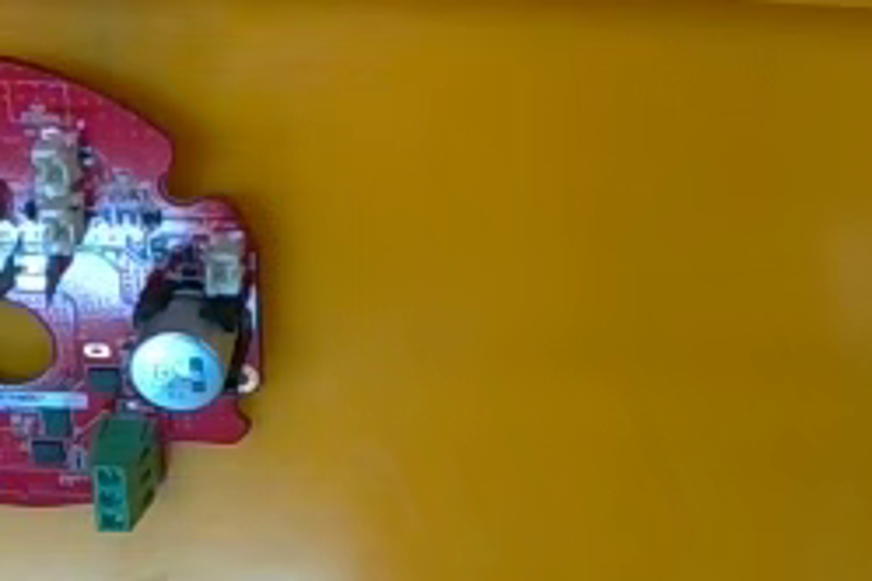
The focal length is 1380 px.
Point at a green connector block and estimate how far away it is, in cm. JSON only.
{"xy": [124, 467], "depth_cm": 24.0}
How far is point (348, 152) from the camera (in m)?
0.238
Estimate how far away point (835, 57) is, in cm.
23.6
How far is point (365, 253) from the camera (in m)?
0.246
